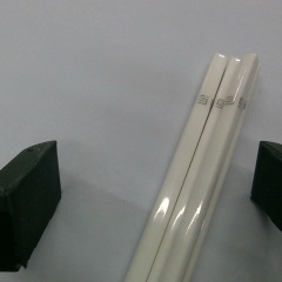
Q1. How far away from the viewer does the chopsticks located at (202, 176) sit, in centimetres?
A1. 9.7 centimeters

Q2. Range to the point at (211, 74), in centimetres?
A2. 12.4 centimeters

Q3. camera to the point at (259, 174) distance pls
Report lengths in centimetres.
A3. 8.6 centimeters

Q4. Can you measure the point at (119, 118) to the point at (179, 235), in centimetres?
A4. 5.8 centimeters

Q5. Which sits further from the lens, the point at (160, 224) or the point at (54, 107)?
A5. the point at (54, 107)

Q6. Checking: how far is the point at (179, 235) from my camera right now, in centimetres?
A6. 8.9 centimeters

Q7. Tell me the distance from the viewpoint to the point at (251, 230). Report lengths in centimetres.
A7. 9.7 centimeters

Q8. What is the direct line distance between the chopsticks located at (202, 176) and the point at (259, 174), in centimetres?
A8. 2.0 centimeters

